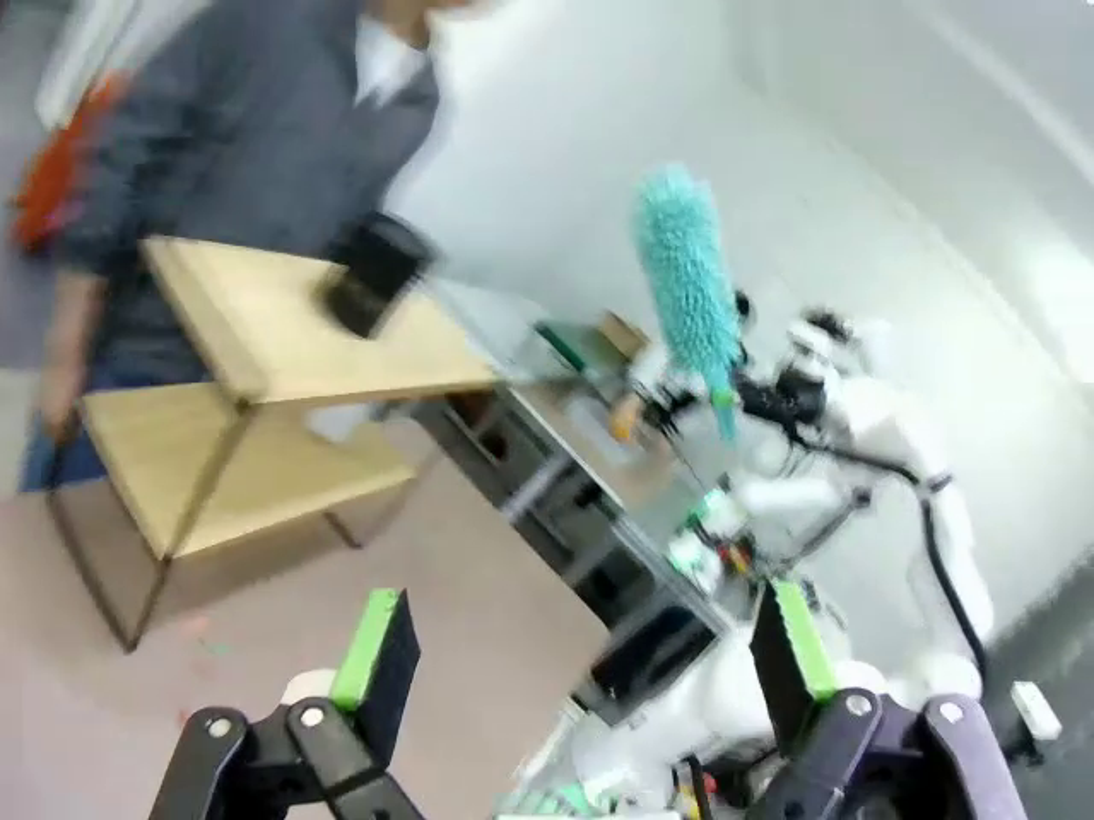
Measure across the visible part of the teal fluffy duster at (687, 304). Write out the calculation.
True size ≈ 9.4 cm
Edge pixels: (658, 310), (730, 296)
Apparent size = √((730 - 658)² + (310 - 296)²) = 73 px
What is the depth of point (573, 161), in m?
3.223
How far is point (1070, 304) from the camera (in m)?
2.366
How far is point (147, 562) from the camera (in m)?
0.606
